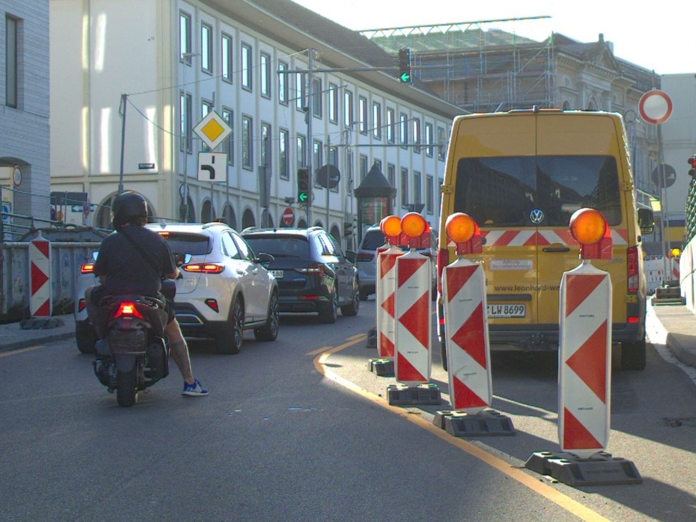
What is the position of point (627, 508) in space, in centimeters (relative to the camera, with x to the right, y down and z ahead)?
(148, 130, 1002)

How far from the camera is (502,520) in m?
9.57

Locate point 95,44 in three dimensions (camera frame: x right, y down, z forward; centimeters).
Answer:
(-909, -776, 6859)

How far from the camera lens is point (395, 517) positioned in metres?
9.62

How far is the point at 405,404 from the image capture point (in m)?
15.3

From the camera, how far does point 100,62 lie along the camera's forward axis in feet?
225

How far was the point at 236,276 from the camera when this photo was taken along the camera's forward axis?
21.0 metres

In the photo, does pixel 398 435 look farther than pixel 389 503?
Yes

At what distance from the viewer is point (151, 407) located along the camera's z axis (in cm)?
1517

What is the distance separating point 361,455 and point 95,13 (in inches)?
2290

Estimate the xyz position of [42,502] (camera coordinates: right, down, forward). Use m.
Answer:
(-1.60, 1.26, 10.01)

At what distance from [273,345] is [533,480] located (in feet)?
39.9

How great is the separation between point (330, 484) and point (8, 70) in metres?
42.5

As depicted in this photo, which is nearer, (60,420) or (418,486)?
(418,486)

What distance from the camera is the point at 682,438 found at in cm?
1295

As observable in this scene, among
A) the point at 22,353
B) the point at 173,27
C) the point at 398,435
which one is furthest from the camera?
the point at 173,27

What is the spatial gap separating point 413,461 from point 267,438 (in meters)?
1.58

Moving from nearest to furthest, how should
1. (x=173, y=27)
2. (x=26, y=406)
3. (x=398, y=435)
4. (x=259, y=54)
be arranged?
1. (x=398, y=435)
2. (x=26, y=406)
3. (x=173, y=27)
4. (x=259, y=54)

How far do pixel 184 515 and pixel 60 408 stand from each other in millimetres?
5597

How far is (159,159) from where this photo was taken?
67852 millimetres

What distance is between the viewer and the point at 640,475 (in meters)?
10.7

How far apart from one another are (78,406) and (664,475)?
5.77 metres

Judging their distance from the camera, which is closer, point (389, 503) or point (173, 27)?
point (389, 503)
